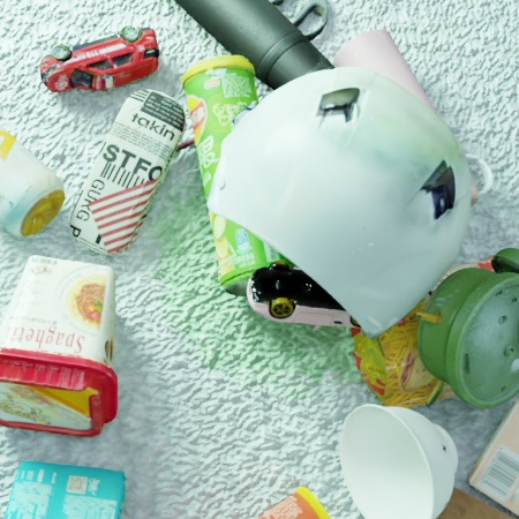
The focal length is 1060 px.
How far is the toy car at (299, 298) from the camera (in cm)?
91.7
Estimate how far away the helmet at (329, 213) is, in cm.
89.8
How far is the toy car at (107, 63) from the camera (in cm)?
103.8
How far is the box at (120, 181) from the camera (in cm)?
98.8
